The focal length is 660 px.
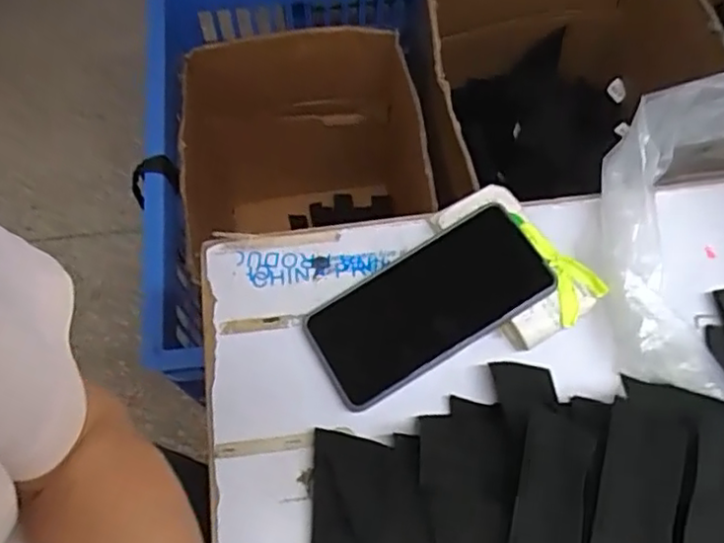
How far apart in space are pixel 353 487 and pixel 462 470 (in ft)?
0.221

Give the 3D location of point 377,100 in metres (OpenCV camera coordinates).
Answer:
(0.025, -0.281, 1.083)

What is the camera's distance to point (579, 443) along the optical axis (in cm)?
35.4

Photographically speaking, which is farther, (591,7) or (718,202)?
(591,7)

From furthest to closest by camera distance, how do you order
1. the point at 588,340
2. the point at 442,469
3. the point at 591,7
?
the point at 591,7 > the point at 588,340 > the point at 442,469

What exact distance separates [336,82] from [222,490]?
2.531ft

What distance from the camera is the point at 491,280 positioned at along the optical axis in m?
0.452

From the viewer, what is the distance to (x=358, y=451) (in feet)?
1.380

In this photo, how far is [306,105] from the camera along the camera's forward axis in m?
1.098

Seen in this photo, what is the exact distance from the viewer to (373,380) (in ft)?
1.456

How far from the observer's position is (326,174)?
122.7 centimetres

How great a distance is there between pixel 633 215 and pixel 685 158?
3.00 inches

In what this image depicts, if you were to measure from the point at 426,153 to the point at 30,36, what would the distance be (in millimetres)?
1364

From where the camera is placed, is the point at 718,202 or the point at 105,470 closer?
the point at 105,470

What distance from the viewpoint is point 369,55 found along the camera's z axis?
3.245 feet

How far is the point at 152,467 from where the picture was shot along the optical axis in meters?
0.333

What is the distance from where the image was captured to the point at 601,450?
0.349 meters

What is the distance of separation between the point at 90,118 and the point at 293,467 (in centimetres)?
125.5

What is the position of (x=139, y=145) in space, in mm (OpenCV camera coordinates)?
(-461, -261, 1370)

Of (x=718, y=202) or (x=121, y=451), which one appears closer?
(x=121, y=451)

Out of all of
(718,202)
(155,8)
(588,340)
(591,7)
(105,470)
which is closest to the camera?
(105,470)

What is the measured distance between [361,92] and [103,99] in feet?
2.316

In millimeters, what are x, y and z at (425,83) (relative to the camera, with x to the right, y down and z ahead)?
(81, -240, 845)
